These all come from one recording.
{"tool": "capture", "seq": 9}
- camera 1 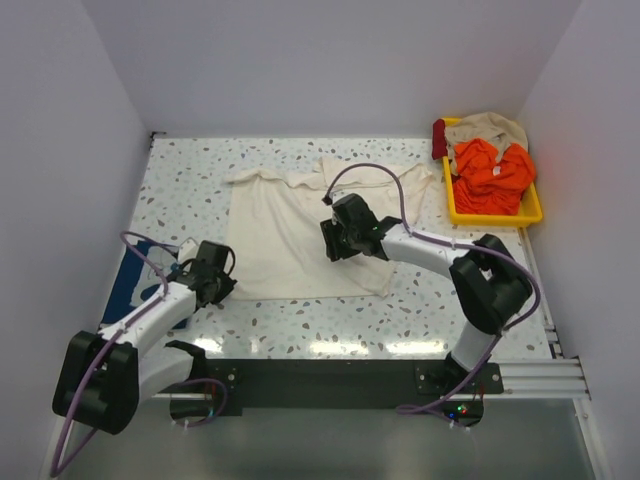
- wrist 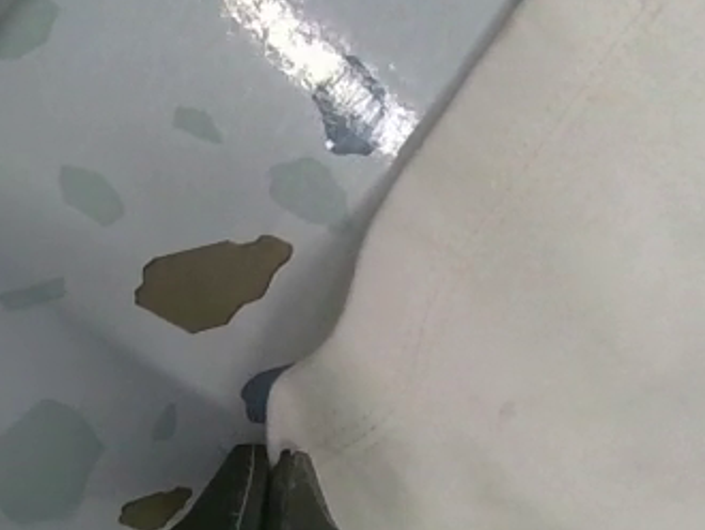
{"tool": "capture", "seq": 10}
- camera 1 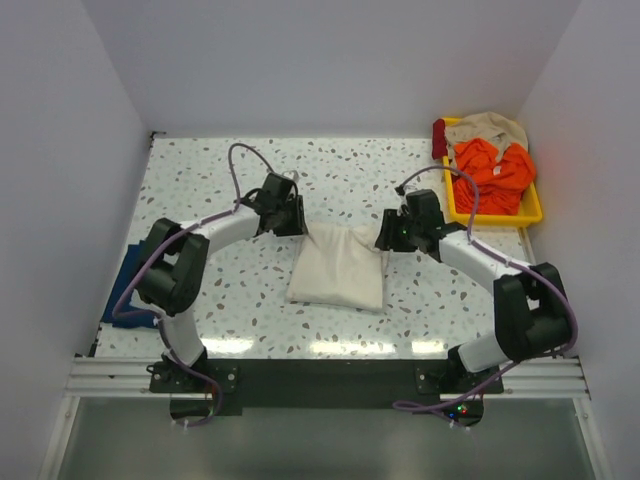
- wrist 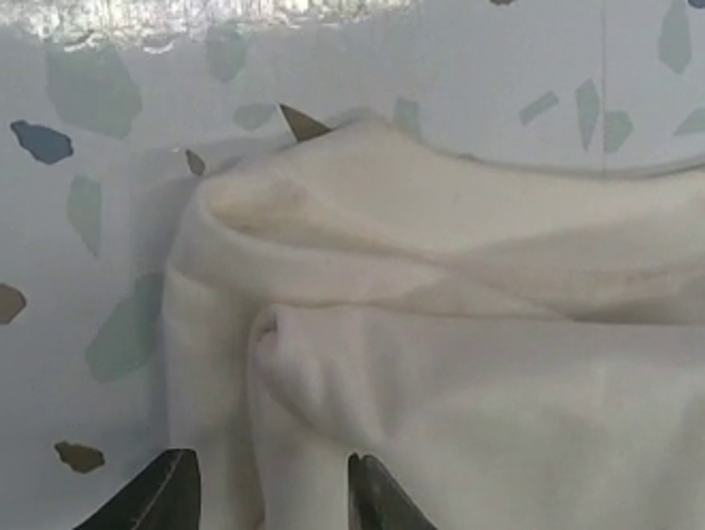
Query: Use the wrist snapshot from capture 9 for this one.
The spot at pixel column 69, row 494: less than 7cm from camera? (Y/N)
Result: N.
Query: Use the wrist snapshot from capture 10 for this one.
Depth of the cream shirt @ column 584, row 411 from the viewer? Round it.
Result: 16cm.
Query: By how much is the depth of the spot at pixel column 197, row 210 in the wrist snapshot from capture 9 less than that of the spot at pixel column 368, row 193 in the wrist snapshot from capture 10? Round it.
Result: 4cm.
